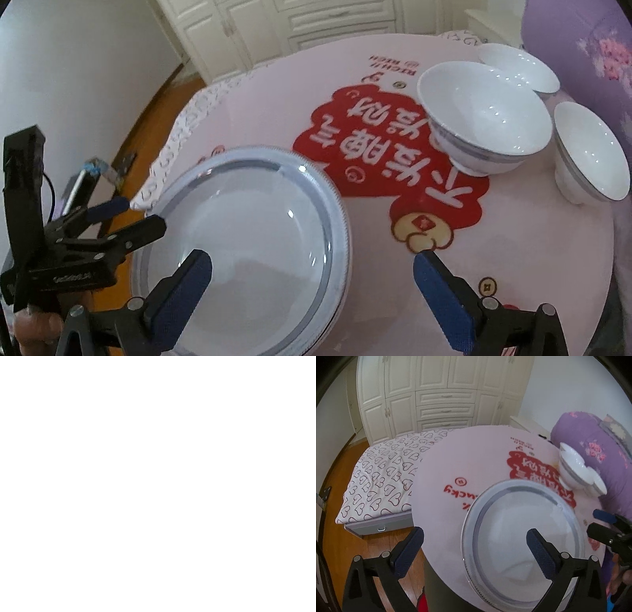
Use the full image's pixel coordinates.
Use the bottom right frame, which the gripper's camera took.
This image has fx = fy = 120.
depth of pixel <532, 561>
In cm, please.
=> 15.8
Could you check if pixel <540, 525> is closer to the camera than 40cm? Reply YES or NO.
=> YES
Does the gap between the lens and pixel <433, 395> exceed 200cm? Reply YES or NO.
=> NO
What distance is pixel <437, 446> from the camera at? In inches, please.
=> 12.2
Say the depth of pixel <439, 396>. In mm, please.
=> 1083
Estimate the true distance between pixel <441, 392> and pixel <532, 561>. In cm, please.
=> 155.1
